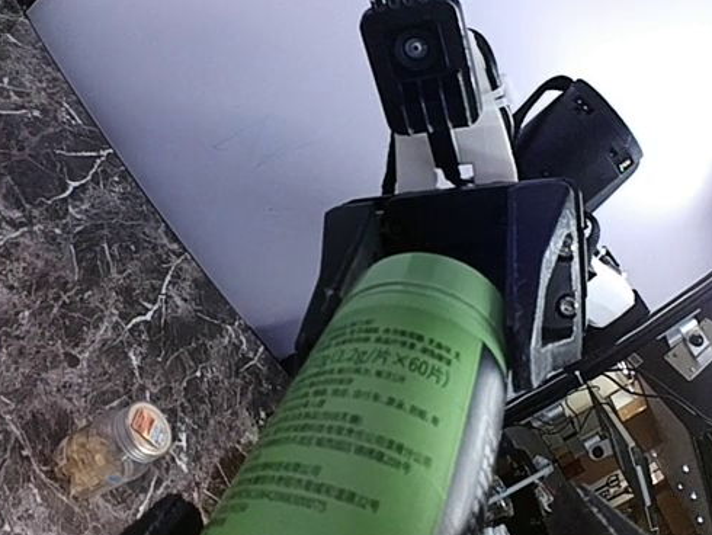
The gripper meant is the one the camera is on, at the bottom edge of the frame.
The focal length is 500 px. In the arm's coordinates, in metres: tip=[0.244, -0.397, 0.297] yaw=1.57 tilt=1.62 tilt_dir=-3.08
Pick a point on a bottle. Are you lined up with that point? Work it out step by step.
Bottle: pixel (355, 505)
Going straight down, the gripper lands at: (379, 521)
Gap right in the image ≈ -0.023 m
Gap up in the image ≈ -0.018 m (measured in the arm's xy plane; from this camera angle, the point appears above the landing spot)
Image right, in the arm's axes = (cos(yaw), sin(yaw)) = (cos(1.57), sin(1.57)) = (0.001, 1.000)
Image up, in the arm's axes = (-sin(yaw), cos(yaw)) = (-1.000, 0.001)
Move = gap right × image right + gap up × image up = -0.023 × (0.001, 1.000) + (-0.018) × (-1.000, 0.001) = (0.018, -0.023) m
New position = tip + move = (0.244, -0.397) + (0.018, -0.023) = (0.262, -0.420) m
Length of the move = √(0.018² + (-0.023)²) = 0.029 m
Lined up (within 0.02 m)? 0.029 ≥ 0.02, so no
